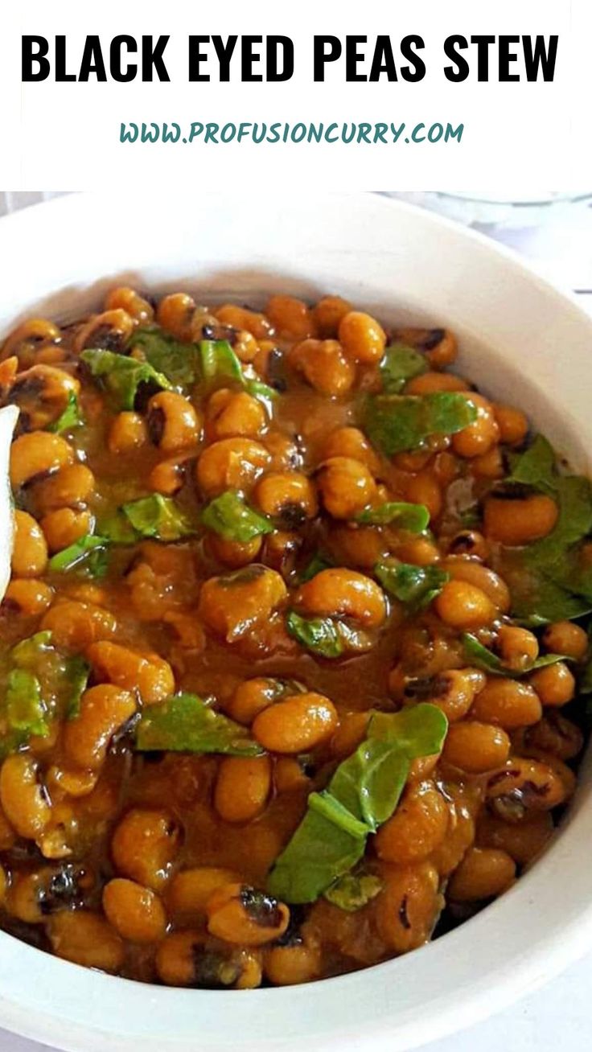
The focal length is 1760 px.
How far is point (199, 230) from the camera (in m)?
0.292
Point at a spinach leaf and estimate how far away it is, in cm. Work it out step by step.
Location: (355, 803)
Edge pixels: (282, 898), (431, 705)
Size in the image = √((431 - 282)² + (898 - 705)²) = 244 px
Real size ≈ 3.1 cm
Distance from the camera = focal length × real size / size in the image = 1760 × 3.1 / 244 = 22.4 cm
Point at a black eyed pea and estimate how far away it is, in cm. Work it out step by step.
Location: (205, 963)
Edge pixels: (157, 955), (261, 973)
Size in the image = √((261 - 157)² + (973 - 955)²) = 106 px
Real size ≈ 1.3 cm
Distance from the camera = focal length × real size / size in the image = 1760 × 1.3 / 106 = 21.6 cm
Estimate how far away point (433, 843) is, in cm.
22.5
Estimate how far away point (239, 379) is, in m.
0.271
